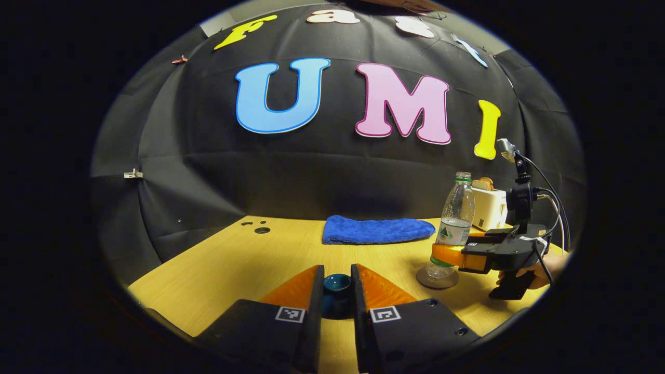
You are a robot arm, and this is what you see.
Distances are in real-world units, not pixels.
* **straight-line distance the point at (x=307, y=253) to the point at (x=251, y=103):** 20.3 inches.
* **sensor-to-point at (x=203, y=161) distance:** 18.5 inches.
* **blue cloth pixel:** (x=376, y=229)
